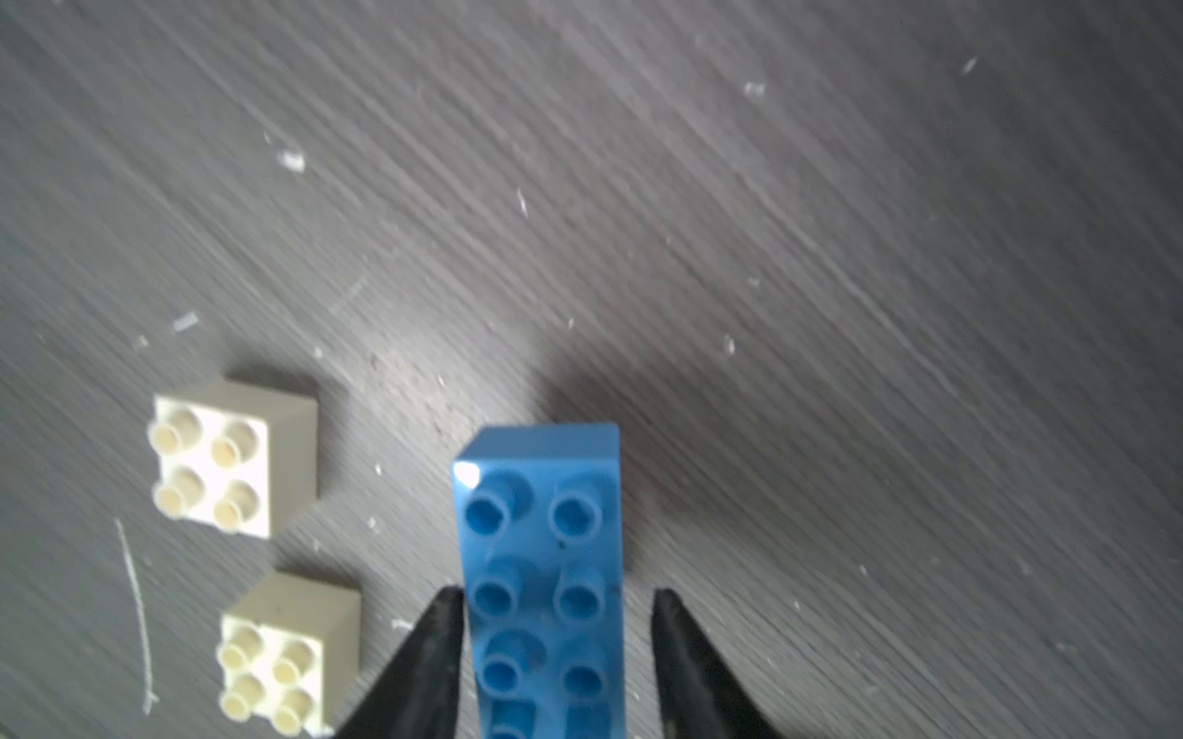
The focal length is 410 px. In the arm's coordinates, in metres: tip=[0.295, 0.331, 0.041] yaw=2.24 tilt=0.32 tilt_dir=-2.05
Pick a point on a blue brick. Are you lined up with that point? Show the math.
Blue brick: at (540, 512)
Spot straight below the gripper: (598, 611)
Error right in the picture ≈ -0.009 m
Error up in the picture ≈ 0.030 m
Picture right, in the arm's axes = (cos(yaw), sin(yaw)) = (cos(2.24), sin(2.24)) = (-0.620, 0.784)
Picture up, in the arm's axes = (-sin(yaw), cos(yaw)) = (-0.784, -0.620)
Move = error right * picture right + error up * picture up = -0.009 * (-0.620, 0.784) + 0.030 * (-0.784, -0.620) = (-0.018, -0.026) m
Target = tip + move = (0.295, 0.331) + (-0.018, -0.026) = (0.277, 0.305) m
Distance to move = sqrt((-0.018)^2 + (-0.026)^2) = 0.032 m
Lined up (within 0.02 m)? 0.032 >= 0.02, so no
